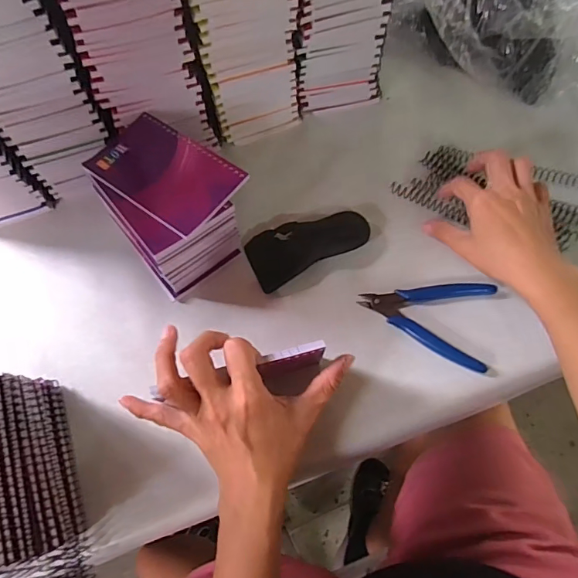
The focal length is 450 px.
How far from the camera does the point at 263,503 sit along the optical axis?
31.5 centimetres

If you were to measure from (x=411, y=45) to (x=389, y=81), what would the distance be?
6.1 centimetres

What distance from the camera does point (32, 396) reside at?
14.00 inches

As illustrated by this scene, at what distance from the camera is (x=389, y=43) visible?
0.550 m

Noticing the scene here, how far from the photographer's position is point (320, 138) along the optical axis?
515 millimetres

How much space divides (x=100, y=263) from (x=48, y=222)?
8.1 centimetres

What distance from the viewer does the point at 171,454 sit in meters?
0.380

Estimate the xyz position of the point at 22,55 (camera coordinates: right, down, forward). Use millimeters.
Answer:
(-210, -185, 354)

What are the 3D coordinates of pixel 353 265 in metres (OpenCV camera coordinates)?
(0.064, -0.023, 0.443)

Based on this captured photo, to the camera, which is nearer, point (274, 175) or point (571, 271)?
point (571, 271)

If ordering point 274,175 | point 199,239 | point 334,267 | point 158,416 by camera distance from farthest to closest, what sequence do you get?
1. point 274,175
2. point 334,267
3. point 199,239
4. point 158,416

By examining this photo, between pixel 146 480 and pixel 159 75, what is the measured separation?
1.159 feet

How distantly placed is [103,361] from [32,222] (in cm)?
18.6

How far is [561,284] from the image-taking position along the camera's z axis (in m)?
0.353

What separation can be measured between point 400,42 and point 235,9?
0.259m

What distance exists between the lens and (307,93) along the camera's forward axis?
49.9cm

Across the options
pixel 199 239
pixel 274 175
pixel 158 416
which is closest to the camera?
pixel 158 416

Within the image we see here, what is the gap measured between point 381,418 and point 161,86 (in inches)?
14.14

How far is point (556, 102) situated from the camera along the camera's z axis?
1.582 ft

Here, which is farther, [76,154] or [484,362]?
[76,154]

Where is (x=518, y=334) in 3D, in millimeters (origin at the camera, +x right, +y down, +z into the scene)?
(205, 41, 401)

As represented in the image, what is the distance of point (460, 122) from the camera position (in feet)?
1.661
